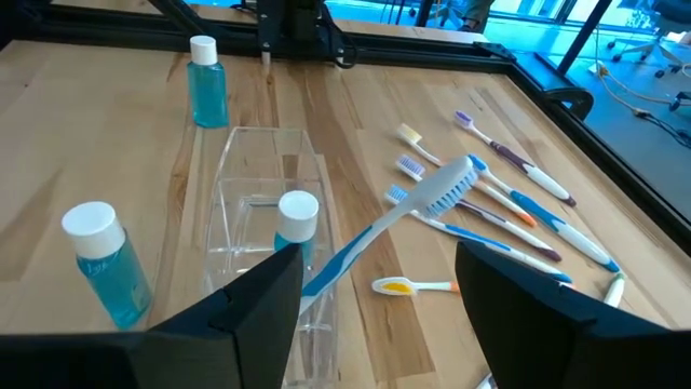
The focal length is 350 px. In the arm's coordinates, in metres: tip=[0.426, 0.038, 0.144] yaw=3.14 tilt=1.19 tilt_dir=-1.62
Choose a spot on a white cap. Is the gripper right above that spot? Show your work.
White cap: pixel (92, 227)
Where the gripper would land: below the picture
Offset right in the picture ~ -0.132 m
Offset up in the picture ~ 0.045 m
Picture right, in the arm's axes = (cos(yaw), sin(yaw)) = (cos(3.14), sin(3.14)) = (-1.000, 0.002)
Picture up, in the arm's axes = (-sin(yaw), cos(yaw)) = (-0.002, -1.000)
Move = offset right * picture right + offset up * picture up = -0.132 * (-1.000, 0.002) + 0.045 * (-0.002, -1.000) = (0.132, -0.045) m
New position = tip + move = (0.426, 0.038) + (0.132, -0.045) = (0.558, -0.007) m
Distance to move = sqrt(0.132**2 + (-0.045)**2) = 0.139 m
Lined up (within 0.02 m)? 0.139 >= 0.02, so no
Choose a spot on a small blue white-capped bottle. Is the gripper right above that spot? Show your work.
Small blue white-capped bottle: pixel (109, 265)
Where the gripper would land: below the picture
Offset right in the picture ~ -0.131 m
Offset up in the picture ~ 0.042 m
Picture right, in the arm's axes = (cos(yaw), sin(yaw)) = (cos(3.14), sin(3.14)) = (-1.000, 0.002)
Picture up, in the arm's axes = (-sin(yaw), cos(yaw)) = (-0.002, -1.000)
Move = offset right * picture right + offset up * picture up = -0.131 * (-1.000, 0.002) + 0.042 * (-0.002, -1.000) = (0.131, -0.042) m
New position = tip + move = (0.426, 0.038) + (0.131, -0.042) = (0.557, -0.004) m
Distance to move = sqrt(0.131**2 + (-0.042)**2) = 0.138 m
Lined up (within 0.02 m)? 0.138 >= 0.02, so no
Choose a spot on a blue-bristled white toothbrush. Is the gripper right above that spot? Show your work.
Blue-bristled white toothbrush: pixel (569, 233)
Where the gripper would land: below the picture
Offset right in the picture ~ 0.223 m
Offset up in the picture ~ 0.158 m
Picture right, in the arm's axes = (cos(yaw), sin(yaw)) = (cos(3.14), sin(3.14)) = (-1.000, 0.002)
Picture up, in the arm's axes = (-sin(yaw), cos(yaw)) = (-0.002, -1.000)
Move = offset right * picture right + offset up * picture up = 0.223 * (-1.000, 0.002) + 0.158 * (-0.002, -1.000) = (-0.223, -0.158) m
New position = tip + move = (0.426, 0.038) + (-0.223, -0.158) = (0.203, -0.120) m
Distance to move = sqrt((-0.223)**2 + (-0.158)**2) = 0.273 m
Lined up (within 0.02 m)? 0.273 >= 0.02, so no
